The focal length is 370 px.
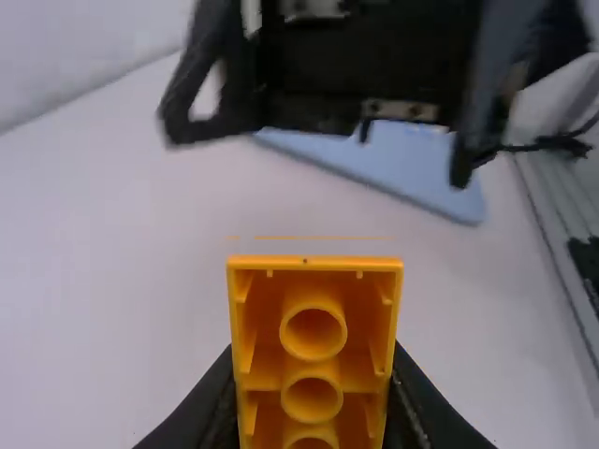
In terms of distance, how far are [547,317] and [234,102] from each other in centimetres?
44.3

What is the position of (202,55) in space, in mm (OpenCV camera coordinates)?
(-38, -62, 130)

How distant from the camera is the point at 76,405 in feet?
0.773

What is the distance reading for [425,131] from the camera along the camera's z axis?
27.62 inches

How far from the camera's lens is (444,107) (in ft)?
0.563

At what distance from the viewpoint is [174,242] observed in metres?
0.355

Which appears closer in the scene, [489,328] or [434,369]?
[434,369]

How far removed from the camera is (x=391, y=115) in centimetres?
18.1

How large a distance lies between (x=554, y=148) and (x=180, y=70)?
0.829 meters

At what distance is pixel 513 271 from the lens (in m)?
0.475

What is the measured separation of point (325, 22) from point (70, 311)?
0.272 metres

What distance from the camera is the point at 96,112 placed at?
0.474 metres

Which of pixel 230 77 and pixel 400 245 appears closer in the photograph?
pixel 230 77

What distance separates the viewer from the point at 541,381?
358mm

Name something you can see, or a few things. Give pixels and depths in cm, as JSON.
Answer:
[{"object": "block", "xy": [314, 351], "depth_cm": 7.1}]

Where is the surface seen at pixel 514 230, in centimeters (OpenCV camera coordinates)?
(31.3, 0.4, 55.0)

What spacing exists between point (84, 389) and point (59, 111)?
36.9cm

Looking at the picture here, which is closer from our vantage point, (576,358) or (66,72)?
(576,358)
